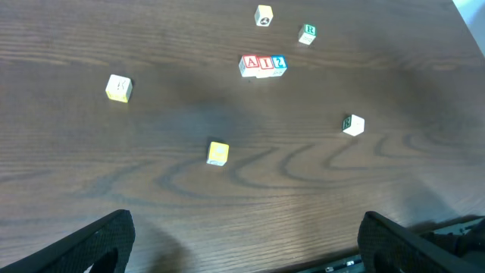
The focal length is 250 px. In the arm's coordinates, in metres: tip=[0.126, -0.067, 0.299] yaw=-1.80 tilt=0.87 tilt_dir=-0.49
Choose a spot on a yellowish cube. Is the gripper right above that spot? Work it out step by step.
Yellowish cube: pixel (217, 148)
Spot straight below the gripper: (183, 230)
Offset right in the image ≈ 0.041 m
Offset up in the image ≈ 0.125 m
Image right, in the arm's axes = (cos(yaw), sin(yaw)) = (cos(-1.80), sin(-1.80)) = (-0.227, -0.974)
Image up, in the arm's axes = (-sin(yaw), cos(yaw)) = (0.974, -0.227)
Move = offset right × image right + offset up × image up = 0.041 × (-0.227, -0.974) + 0.125 × (0.974, -0.227) = (0.112, -0.068) m
Target = tip + move = (0.126, -0.067) + (0.112, -0.068) = (0.238, -0.135) m
Distance to move = √(0.112² + (-0.068)²) = 0.131 m
Lined up (within 0.02 m)? 0.131 ≥ 0.02, so no
